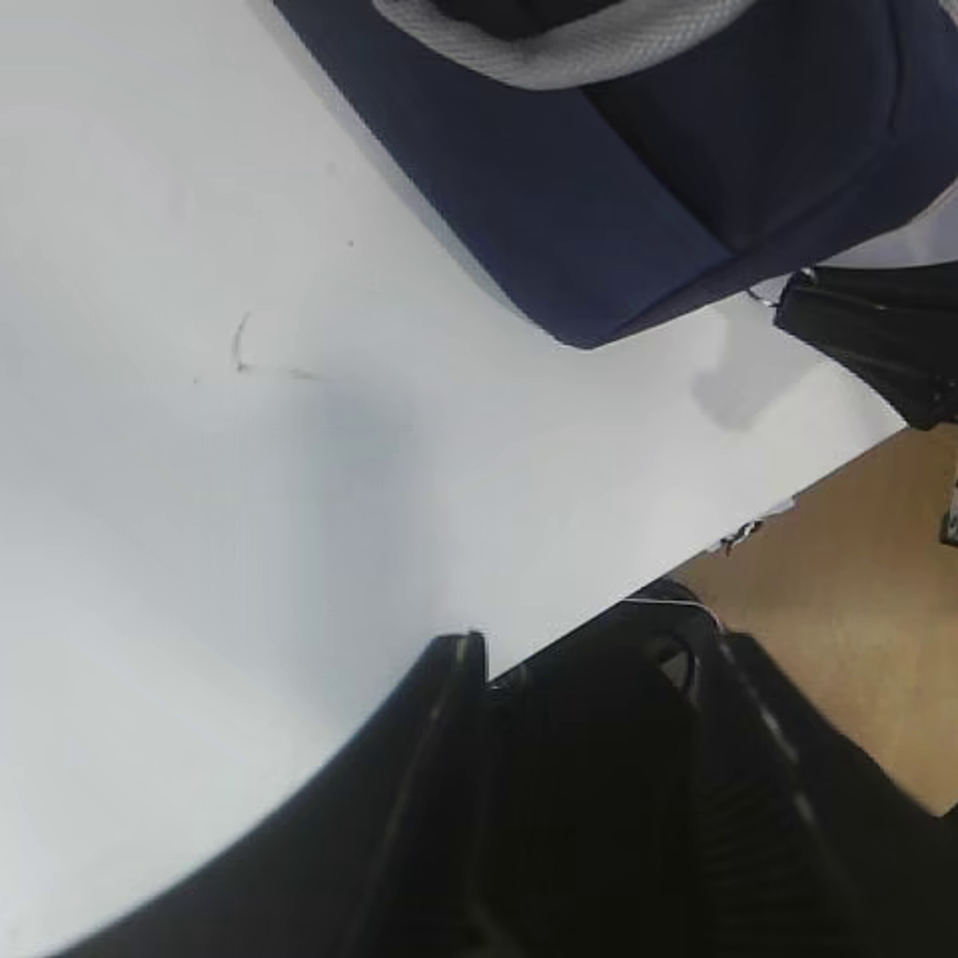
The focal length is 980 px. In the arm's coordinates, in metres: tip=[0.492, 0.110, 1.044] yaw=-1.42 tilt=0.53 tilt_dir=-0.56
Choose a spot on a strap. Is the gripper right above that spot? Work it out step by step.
Strap: at (623, 38)
Spot straight below the gripper: (338, 561)
Gap right in the image ≈ 0.041 m
Gap up in the image ≈ 0.130 m
Image right, in the arm's axes = (cos(yaw), sin(yaw)) = (cos(-1.42), sin(-1.42)) = (0.150, -0.989)
Image up, in the arm's axes = (-sin(yaw), cos(yaw)) = (0.989, 0.150)
Move = gap right * image right + gap up * image up = 0.041 * (0.150, -0.989) + 0.130 * (0.989, 0.150) = (0.135, -0.021) m
New position = tip + move = (0.492, 0.110) + (0.135, -0.021) = (0.627, 0.089) m
Distance to move = sqrt(0.135^2 + (-0.021)^2) = 0.137 m
Lined up (within 0.02 m)? 0.137 >= 0.02, so no
